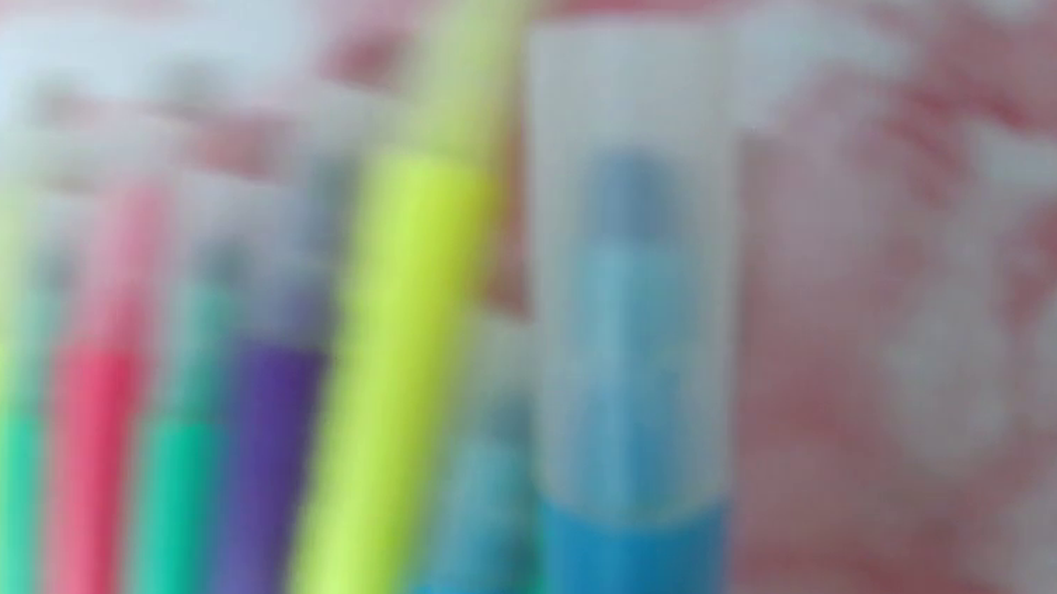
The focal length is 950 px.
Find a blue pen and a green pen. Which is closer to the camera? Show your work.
Blue pen: pixel (635, 208), depth ≈ 6.2 cm
Green pen: pixel (216, 208), depth ≈ 12.5 cm
Comparison: 6.2 < 12.5
Answer: blue pen
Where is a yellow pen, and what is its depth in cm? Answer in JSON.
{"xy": [428, 198], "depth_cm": 11.5}
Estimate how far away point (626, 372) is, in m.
0.065
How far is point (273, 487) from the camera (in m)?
0.123
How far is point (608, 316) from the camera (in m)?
0.064
